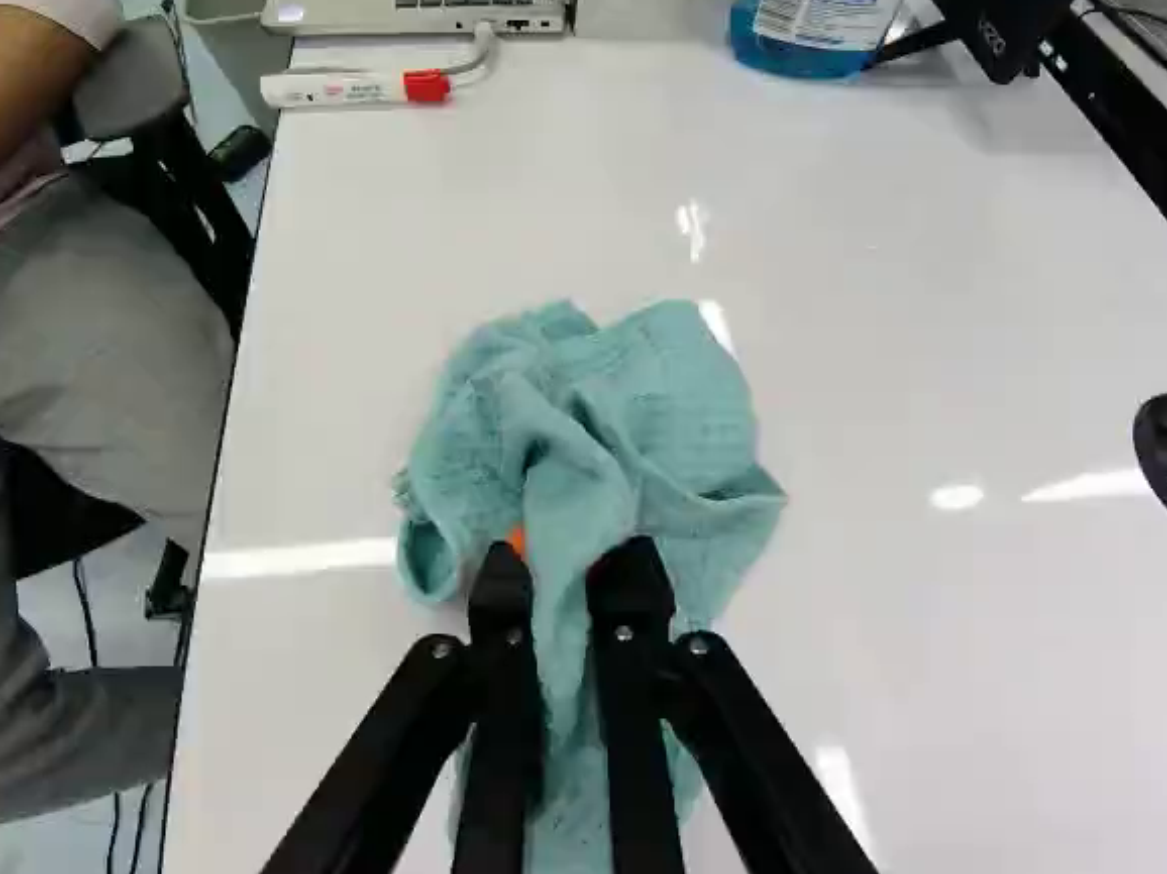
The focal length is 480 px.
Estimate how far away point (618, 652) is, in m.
0.123
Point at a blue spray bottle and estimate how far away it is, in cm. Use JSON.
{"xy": [816, 5], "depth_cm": 31.1}
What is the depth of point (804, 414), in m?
0.242
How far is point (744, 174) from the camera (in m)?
0.311
